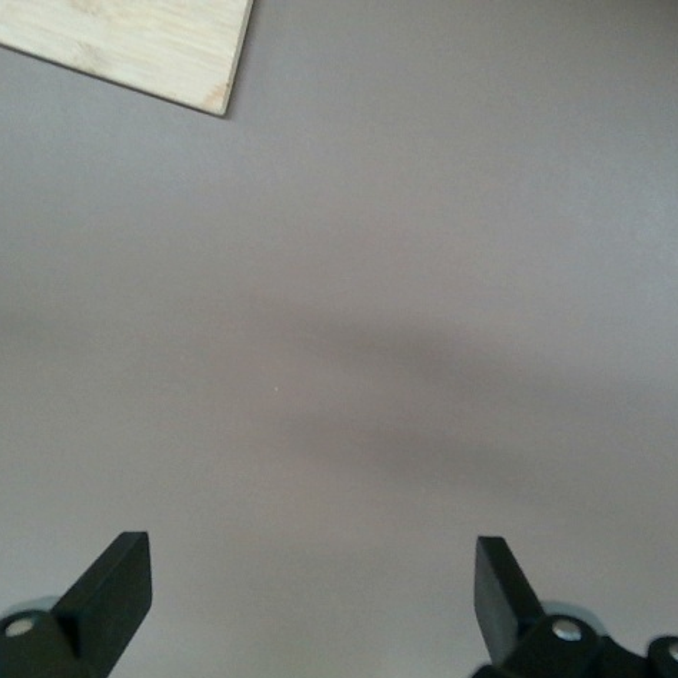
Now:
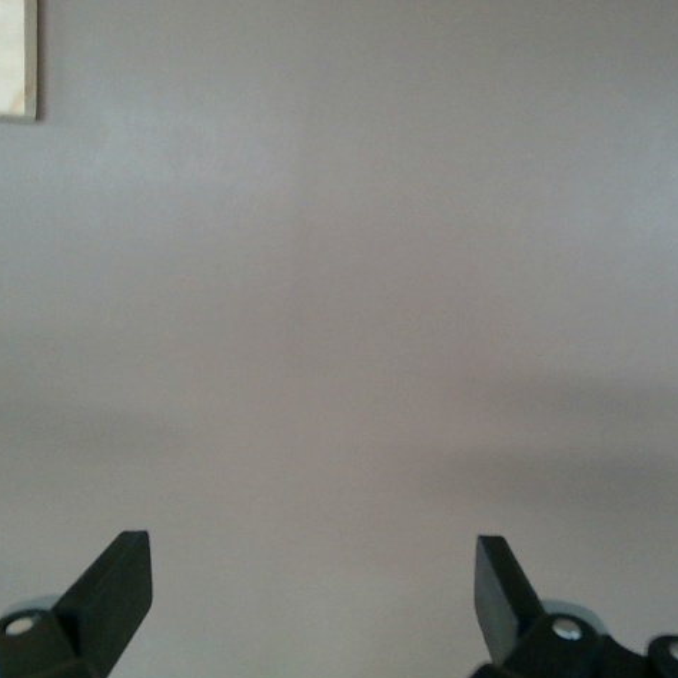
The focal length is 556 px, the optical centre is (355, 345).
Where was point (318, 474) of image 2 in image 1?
[435, 522]
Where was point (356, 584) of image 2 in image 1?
[443, 625]
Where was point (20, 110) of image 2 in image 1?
[216, 104]
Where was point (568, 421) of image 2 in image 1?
[671, 502]
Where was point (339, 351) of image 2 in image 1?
[487, 411]
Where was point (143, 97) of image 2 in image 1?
[352, 119]
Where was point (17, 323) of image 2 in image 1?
[151, 330]
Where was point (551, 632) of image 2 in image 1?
on the gripper
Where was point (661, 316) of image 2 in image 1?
out of view
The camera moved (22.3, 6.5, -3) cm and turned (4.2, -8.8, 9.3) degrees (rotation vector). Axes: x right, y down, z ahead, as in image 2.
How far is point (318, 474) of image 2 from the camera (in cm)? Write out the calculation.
Same point in image 1: (435, 522)
Lens distortion: small
Corrected for the turn = (435, 522) rotated by (-4.2, 8.8, -9.3) degrees = (561, 552)
Parallax in x = 561 - 318 = 243 px
Pixels from centre = 561 - 355 = 206 px
Depth = (focal length · move right - pixels from centre · move ahead) / parallax = (556 · 22.3 - 206 · (-3)) / 243 = (12398.8 - (-618)) / 243 = 13016.8 / 243 = 53.6 cm
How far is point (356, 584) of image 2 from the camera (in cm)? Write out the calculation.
Same point in image 1: (443, 625)
Lens distortion: small
Corrected for the turn = (443, 625) rotated by (-4.2, 8.8, -9.3) degrees = (591, 665)
Parallax in x = 591 - 356 = 235 px
Pixels from centre = 591 - 355 = 236 px
Depth = (focal length · move right - pixels from centre · move ahead) / parallax = (556 · 22.3 - 236 · (-3)) / 235 = (12398.8 - (-708)) / 235 = 13106.8 / 235 = 55.8 cm
